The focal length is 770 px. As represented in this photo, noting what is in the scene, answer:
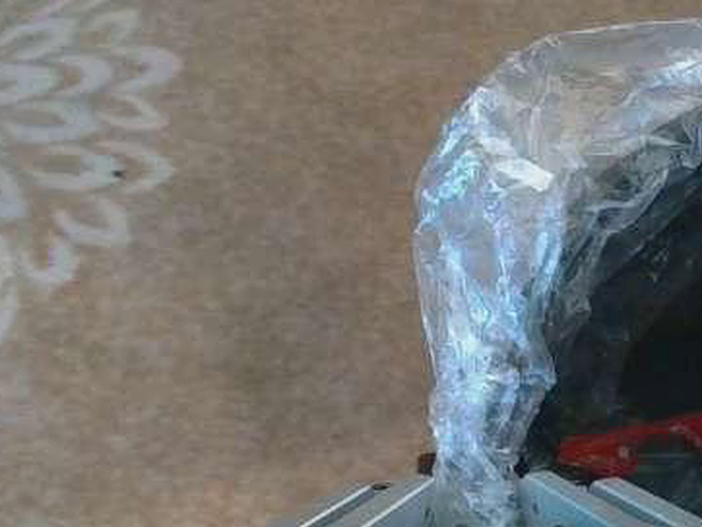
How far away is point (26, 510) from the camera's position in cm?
44.6

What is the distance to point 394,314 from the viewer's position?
525 millimetres

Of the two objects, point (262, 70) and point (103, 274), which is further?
point (262, 70)

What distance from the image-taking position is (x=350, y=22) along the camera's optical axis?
0.649 metres

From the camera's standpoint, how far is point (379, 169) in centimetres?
58.2

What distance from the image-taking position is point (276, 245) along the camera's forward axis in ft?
1.781

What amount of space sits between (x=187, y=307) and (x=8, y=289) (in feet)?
0.367

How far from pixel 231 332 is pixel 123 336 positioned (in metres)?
0.068

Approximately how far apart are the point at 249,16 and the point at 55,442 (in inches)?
14.40

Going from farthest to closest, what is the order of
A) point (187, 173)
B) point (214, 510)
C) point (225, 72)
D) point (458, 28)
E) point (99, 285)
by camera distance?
point (458, 28), point (225, 72), point (187, 173), point (99, 285), point (214, 510)

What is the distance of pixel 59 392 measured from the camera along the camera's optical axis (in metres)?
0.480

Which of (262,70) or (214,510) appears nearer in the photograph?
(214,510)

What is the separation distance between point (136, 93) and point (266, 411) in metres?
0.268

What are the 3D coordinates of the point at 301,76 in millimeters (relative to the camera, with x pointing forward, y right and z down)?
(616, -38, -148)

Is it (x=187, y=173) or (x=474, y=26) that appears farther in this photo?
(x=474, y=26)

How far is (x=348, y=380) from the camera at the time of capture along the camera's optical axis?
0.500 meters

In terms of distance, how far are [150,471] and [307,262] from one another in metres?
0.171

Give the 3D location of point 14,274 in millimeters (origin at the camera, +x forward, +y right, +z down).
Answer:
(515, -216, 7)

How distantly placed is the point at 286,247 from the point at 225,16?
220mm

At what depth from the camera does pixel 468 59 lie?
642 millimetres

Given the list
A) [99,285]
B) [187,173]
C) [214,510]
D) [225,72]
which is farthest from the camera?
[225,72]

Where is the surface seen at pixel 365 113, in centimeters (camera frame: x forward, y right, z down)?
(60.5, 1.3, -11.8)

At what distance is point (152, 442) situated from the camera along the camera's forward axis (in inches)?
18.53
